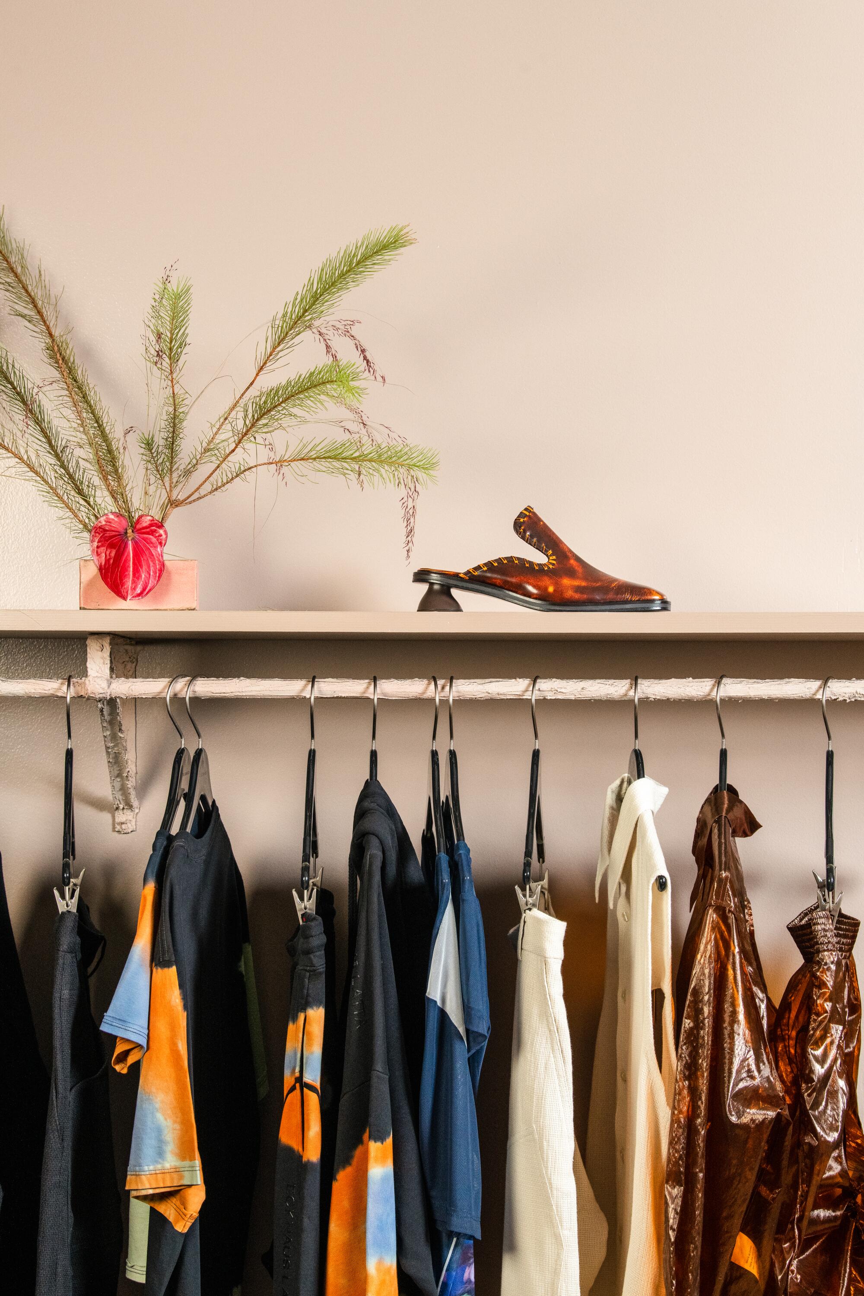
Question: Tell me how long the brown leather mule is, end to end. (in mm) Answer in JSON.
Answer: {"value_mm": 257}

Question: Does the brown leather mule have a width larger than 200 mm? Answer in JSON.
Answer: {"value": false}

Question: The brown leather mule — depth, in mm? Answer in JSON.
Answer: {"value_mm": 971}

Question: What is the real-world size of the shoe sole at its longest, in mm? Answer in JSON.
Answer: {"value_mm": 258}

Question: Estimate the distance that separates the brown leather mule seen at (540, 579) and the shoe sole seen at (541, 601). (in mm) Answer in JSON.
Answer: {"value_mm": 23}

